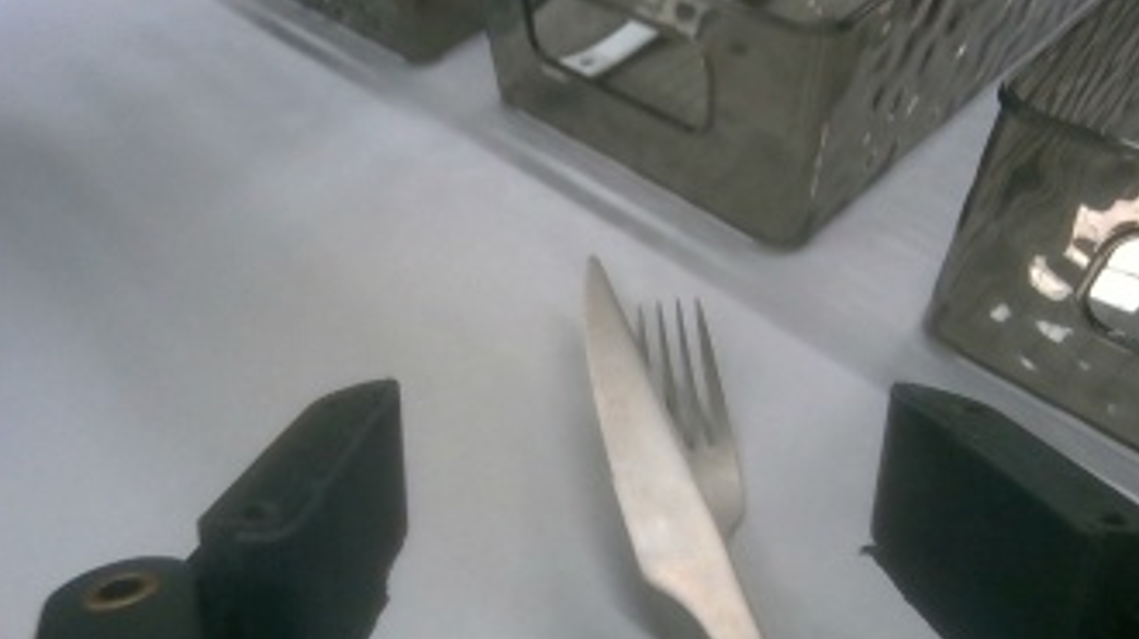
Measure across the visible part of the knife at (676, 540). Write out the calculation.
True size ≈ 1.9 cm
Edge pixels: (636, 559), (711, 525)
Size in pixels = sqrt((711 - 636)^2 + (559 - 525)^2) = 82 px
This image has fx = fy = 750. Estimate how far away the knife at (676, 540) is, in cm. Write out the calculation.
Distance = focal length * true size / size in pixels = 750 * 1.9 / 82 = 17.4 cm
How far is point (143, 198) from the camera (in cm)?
29.9
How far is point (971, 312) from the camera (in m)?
0.20
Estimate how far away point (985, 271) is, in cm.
18.9
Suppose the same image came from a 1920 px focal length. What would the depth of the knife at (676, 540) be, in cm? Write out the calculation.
Distance = focal length * true size / size in pixels = 1920 * 1.9 / 82 = 44.5 cm
